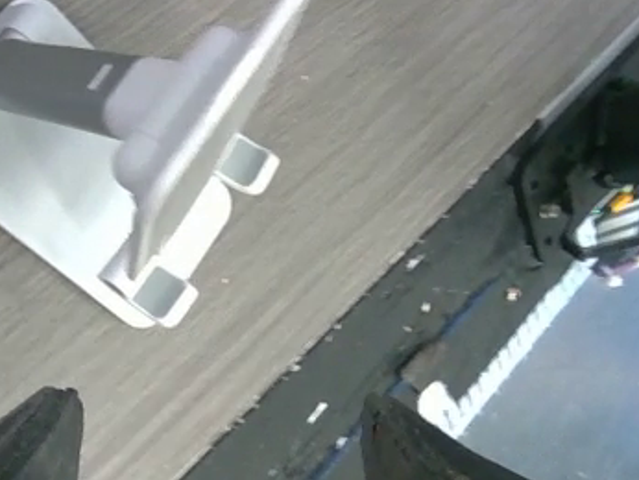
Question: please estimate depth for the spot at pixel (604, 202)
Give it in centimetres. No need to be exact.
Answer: about 51 cm

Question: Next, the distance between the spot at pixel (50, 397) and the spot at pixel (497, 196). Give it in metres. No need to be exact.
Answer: about 0.34 m

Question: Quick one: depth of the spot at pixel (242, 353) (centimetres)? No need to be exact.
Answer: about 31 cm

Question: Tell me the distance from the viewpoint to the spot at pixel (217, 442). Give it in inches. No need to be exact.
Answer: about 12 in

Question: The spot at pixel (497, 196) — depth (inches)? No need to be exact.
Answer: about 17 in

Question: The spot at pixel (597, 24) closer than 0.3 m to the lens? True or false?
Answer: false

